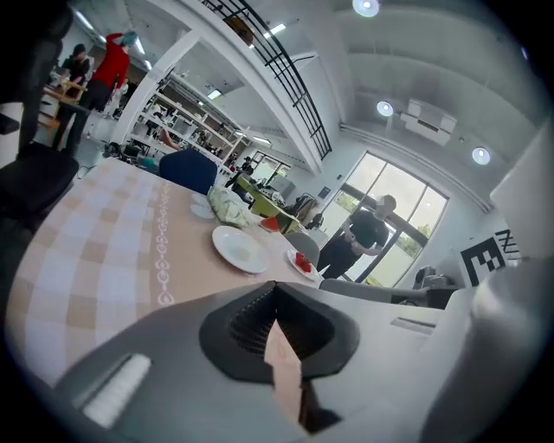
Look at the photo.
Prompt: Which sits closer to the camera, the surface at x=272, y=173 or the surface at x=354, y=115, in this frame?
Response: surface at x=354, y=115

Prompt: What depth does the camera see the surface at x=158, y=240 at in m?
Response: 0.16

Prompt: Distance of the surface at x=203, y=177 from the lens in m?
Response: 0.77

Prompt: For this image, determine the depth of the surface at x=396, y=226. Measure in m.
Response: 3.19

